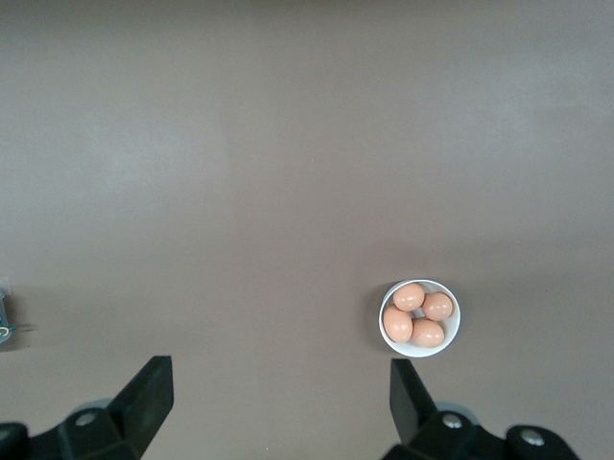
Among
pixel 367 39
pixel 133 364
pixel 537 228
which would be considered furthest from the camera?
pixel 133 364

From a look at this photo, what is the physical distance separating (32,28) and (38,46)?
1.00 inches

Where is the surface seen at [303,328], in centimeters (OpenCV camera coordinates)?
(-0.9, 15.4, 59.2)

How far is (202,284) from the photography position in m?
0.58

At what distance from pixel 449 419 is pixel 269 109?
1.670ft

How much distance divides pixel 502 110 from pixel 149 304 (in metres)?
0.62

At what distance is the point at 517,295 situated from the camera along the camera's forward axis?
579mm

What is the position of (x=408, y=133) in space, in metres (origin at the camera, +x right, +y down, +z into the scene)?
(0.146, -0.145, 0.548)

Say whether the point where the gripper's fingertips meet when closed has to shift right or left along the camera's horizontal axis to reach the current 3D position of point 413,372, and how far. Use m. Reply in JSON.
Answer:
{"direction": "right", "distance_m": 0.049}

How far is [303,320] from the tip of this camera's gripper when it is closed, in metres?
0.43

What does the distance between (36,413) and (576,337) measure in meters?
0.89

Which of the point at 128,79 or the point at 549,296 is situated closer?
the point at 128,79

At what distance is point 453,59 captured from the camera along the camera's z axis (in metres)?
0.53

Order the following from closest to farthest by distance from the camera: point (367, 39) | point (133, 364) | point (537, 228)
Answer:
point (367, 39)
point (537, 228)
point (133, 364)

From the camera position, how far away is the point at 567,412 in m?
0.60

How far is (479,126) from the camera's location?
0.55 metres

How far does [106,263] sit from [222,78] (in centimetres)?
33.8

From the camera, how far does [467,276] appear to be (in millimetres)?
576

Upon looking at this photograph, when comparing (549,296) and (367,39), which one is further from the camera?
(549,296)

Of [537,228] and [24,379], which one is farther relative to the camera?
[24,379]

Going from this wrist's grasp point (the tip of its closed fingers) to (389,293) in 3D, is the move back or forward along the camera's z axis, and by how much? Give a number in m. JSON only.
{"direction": "forward", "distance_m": 0.385}

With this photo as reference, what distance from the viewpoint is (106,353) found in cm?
60.2

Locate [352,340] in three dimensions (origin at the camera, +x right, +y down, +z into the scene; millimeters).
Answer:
(69, 175, 593)

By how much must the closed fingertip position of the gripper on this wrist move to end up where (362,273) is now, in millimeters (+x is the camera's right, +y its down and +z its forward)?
(93, 6, 414)

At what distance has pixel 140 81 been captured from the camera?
0.54 metres

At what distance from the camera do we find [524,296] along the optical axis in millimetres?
579

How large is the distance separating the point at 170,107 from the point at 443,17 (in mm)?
417
